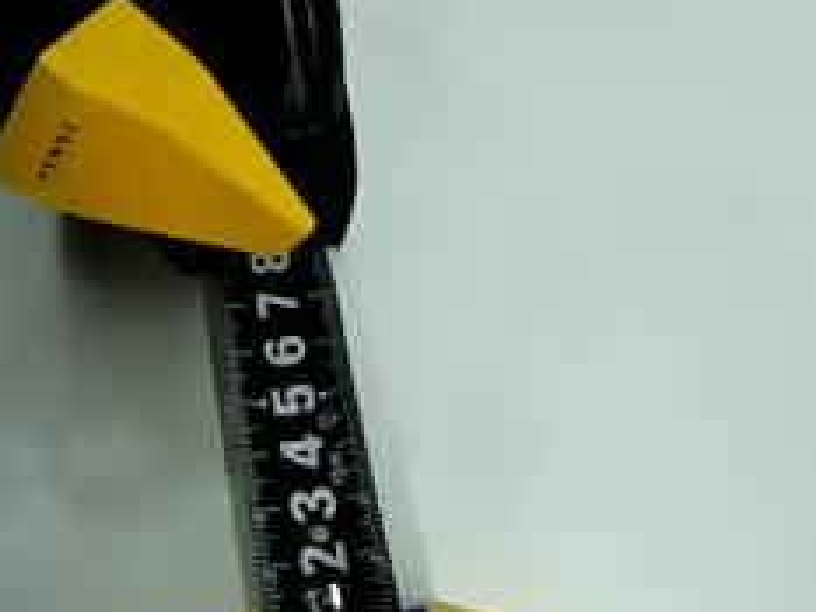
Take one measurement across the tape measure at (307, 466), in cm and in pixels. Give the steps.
Actual size ≈ 2.3 cm
Endpoints: (231, 482), (365, 454)
Size in pixels = √((365 - 231)² + (482 - 454)²) = 137 px
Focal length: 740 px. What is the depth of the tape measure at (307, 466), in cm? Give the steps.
Distance = focal length × actual size / size in pixels = 740 × 2.3 / 137 = 12.4 cm
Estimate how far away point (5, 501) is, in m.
0.145
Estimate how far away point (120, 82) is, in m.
0.102
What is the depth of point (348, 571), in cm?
11.0
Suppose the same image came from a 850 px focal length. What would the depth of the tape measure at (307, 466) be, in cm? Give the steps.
Distance = focal length × actual size / size in pixels = 850 × 2.3 / 137 = 14.3 cm
